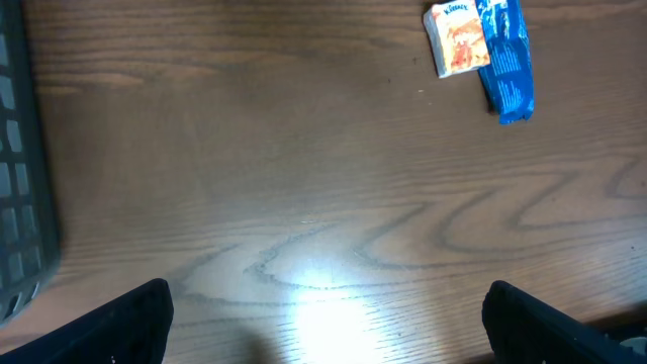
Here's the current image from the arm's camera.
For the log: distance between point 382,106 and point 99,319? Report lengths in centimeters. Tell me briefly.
The actual distance between point 382,106 and point 99,319 is close to 33.6 cm.
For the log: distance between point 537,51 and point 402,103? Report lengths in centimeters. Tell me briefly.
The actual distance between point 537,51 and point 402,103 is close to 18.0 cm.
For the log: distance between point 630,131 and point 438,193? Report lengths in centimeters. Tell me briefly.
The actual distance between point 630,131 and point 438,193 is close to 26.6 cm.
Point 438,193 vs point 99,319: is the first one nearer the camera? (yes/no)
no
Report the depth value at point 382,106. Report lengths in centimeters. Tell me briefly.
Point 382,106 is at a depth of 36.5 cm.
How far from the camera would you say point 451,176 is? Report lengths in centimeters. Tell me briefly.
From the lens, point 451,176 is about 37.8 cm away.
